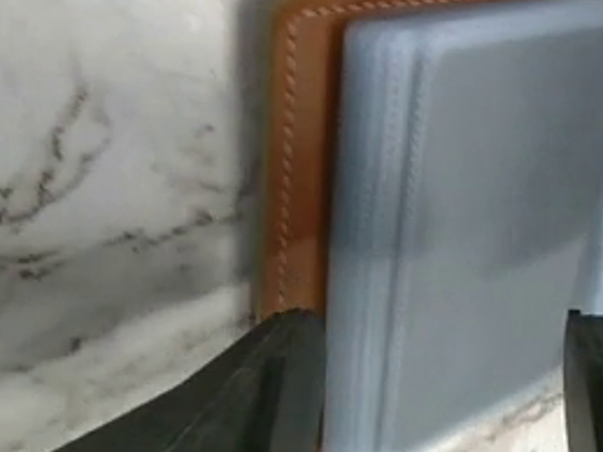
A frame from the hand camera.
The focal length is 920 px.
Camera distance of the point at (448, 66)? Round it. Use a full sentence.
The range from the camera to the point at (448, 66) is 0.15 m.
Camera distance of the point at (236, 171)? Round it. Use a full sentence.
The range from the camera to the point at (236, 171) is 0.16 m.
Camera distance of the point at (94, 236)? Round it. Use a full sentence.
The range from the camera to the point at (94, 236) is 0.15 m.
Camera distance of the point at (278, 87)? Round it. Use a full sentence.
The range from the camera to the point at (278, 87) is 0.15 m.
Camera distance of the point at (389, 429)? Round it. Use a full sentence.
The range from the camera to the point at (389, 429) is 0.18 m.
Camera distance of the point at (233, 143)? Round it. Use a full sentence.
The range from the camera to the point at (233, 143) is 0.15 m.
